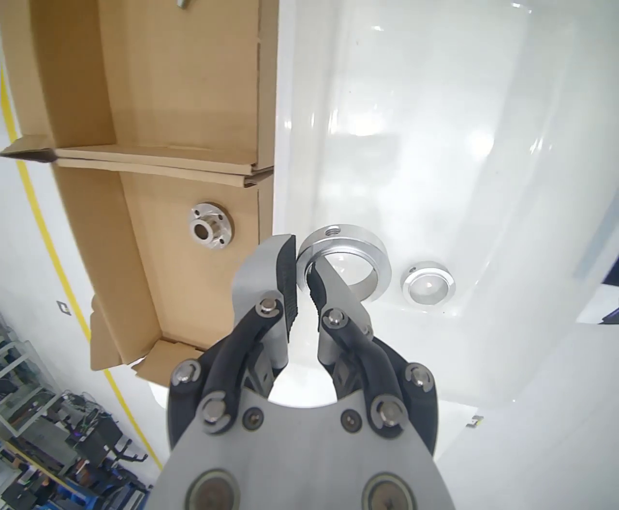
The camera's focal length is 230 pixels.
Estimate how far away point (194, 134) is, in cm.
23.2
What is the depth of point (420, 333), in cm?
26.9
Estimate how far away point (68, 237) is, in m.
1.348
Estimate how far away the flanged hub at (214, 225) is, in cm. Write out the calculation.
Actual size ≈ 4.8 cm
Opposite edges: (189, 225), (233, 225)
Size in pixels = 233 − 189 = 44 px
Depth = focal length × actual size ÷ size in pixels = 230 × 4.8 ÷ 44 = 25.1 cm
